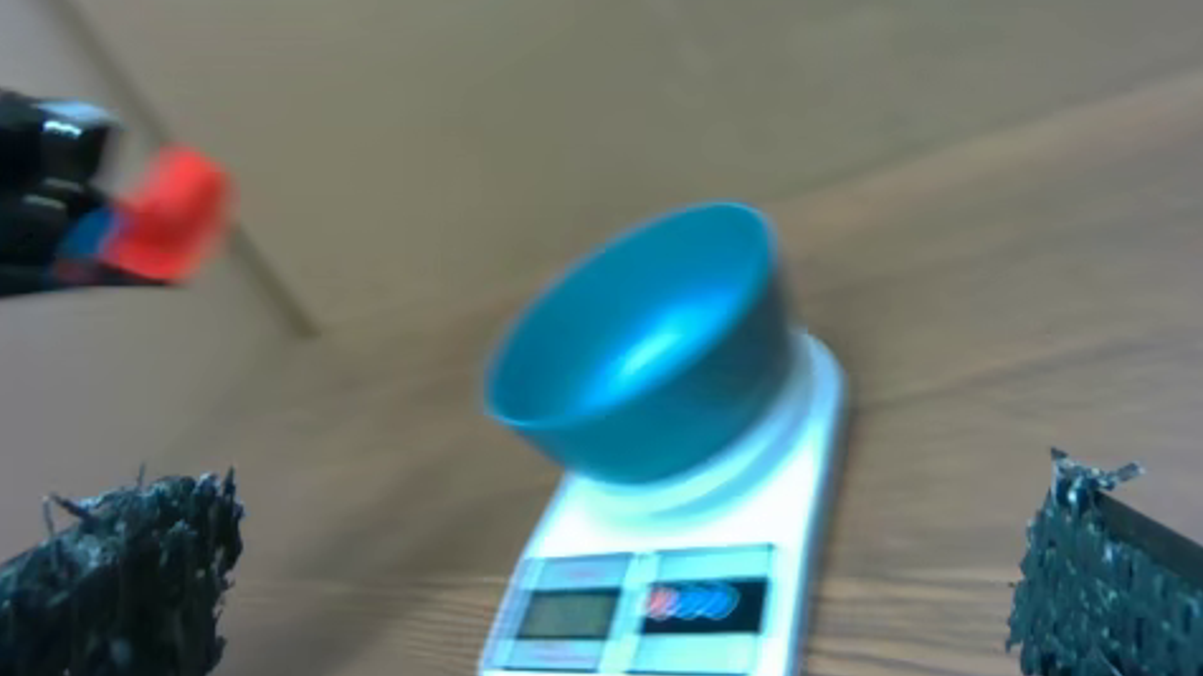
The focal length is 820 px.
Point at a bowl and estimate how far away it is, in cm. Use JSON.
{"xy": [626, 348], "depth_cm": 48.8}
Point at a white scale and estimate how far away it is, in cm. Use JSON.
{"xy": [659, 581], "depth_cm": 35.9}
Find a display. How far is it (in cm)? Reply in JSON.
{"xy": [571, 613], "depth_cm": 37.4}
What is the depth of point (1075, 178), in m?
0.49
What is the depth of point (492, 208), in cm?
82.5
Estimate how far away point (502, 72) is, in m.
0.73
